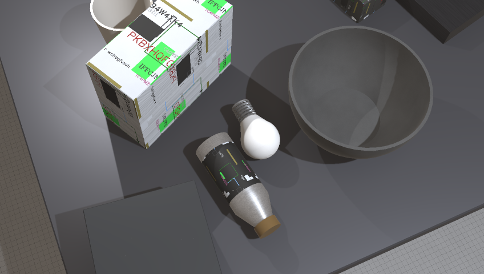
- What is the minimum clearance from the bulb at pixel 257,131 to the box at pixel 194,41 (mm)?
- Approximately 55 mm.
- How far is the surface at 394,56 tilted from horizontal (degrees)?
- Approximately 76 deg.
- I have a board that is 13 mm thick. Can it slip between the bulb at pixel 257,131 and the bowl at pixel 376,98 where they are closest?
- Yes.
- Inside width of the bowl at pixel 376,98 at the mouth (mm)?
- Approximately 169 mm.
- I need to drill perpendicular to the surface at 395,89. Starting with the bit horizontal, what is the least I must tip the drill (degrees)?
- Approximately 31 deg.
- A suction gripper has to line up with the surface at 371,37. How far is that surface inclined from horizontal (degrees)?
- Approximately 84 deg.
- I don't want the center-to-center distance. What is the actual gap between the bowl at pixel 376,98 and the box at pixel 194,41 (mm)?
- Approximately 90 mm.
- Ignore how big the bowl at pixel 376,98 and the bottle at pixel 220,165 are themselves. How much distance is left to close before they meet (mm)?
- Approximately 79 mm.
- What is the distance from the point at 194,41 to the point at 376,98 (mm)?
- Approximately 272 mm.
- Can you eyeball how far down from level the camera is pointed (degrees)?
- Approximately 64 deg.
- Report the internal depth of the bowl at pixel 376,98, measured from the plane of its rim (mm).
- Approximately 84 mm.
